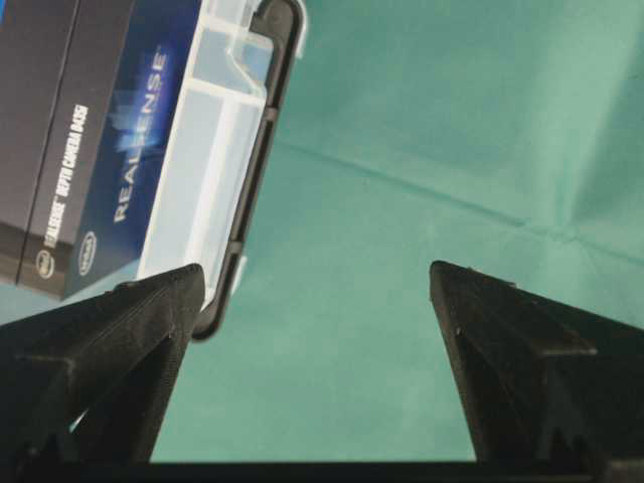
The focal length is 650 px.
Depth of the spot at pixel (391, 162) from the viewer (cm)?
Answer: Roughly 37.0 centimeters
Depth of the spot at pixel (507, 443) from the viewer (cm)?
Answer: Roughly 11.8 centimeters
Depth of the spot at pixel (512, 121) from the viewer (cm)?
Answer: Roughly 35.7 centimeters
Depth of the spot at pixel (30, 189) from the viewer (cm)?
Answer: Roughly 27.1 centimeters
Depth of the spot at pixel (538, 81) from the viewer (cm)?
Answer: Roughly 35.2 centimeters
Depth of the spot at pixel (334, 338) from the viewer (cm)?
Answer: Roughly 39.5 centimeters
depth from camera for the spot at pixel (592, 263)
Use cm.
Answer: Roughly 36.7 centimeters
